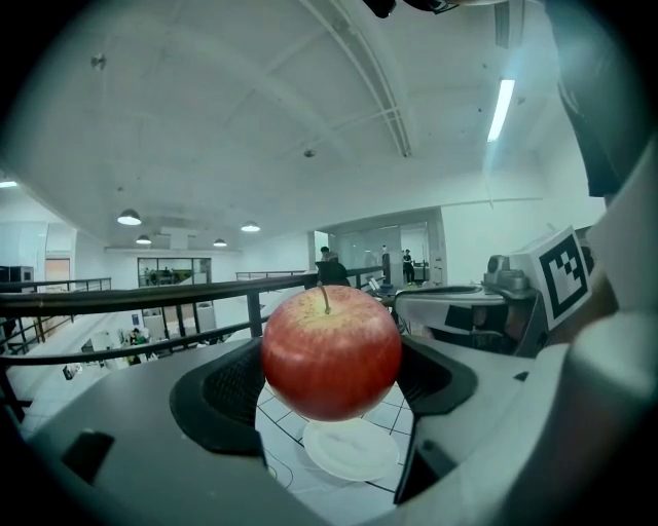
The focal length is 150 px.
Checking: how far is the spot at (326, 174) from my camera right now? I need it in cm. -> About 370.7 centimetres.
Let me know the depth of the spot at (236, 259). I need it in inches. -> About 237.2 inches.
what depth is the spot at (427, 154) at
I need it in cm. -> About 252.3 centimetres.
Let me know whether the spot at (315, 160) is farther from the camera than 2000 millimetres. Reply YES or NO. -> YES.
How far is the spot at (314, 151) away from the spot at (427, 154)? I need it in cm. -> About 235.2 centimetres.
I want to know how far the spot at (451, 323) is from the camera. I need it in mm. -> About 110 millimetres.
